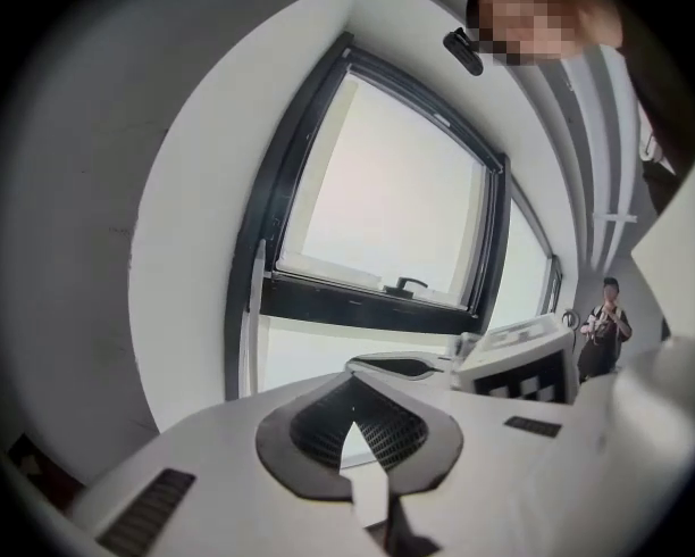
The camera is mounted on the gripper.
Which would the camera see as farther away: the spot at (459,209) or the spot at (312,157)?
the spot at (459,209)

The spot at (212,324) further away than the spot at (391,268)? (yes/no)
no

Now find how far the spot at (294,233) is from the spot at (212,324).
roughly 11 inches

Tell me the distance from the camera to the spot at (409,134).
roughly 19 inches

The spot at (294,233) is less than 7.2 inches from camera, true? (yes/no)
no

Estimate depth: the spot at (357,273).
roughly 20 inches

